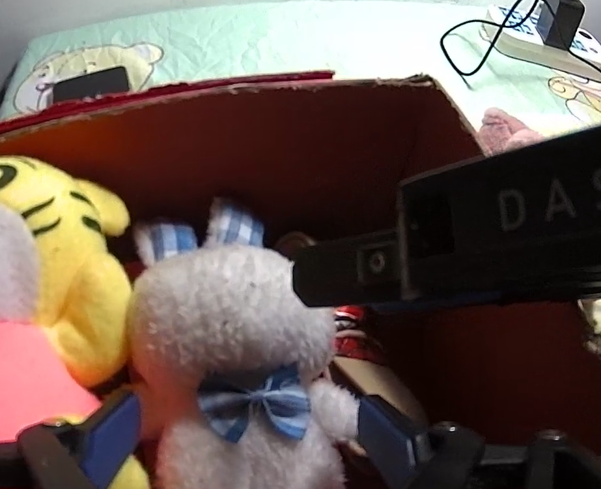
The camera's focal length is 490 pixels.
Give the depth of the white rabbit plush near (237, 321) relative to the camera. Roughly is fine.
Around 15 cm.
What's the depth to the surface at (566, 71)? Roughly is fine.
Approximately 52 cm.
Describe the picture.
A gripper reaches into a red cardboard box holding plush toys, including a white one with a blue checked bow and a yellow one with black stripes.
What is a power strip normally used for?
It supplies electricity to several plugged-in devices at once.
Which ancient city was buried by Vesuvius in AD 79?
Pompeii
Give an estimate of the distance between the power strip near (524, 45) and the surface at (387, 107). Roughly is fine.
I get 40 cm.
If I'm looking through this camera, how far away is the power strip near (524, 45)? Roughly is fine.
It's about 51 cm away.
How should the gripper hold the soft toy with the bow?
Gently, around its body.
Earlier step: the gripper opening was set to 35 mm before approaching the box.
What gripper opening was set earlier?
35 mm
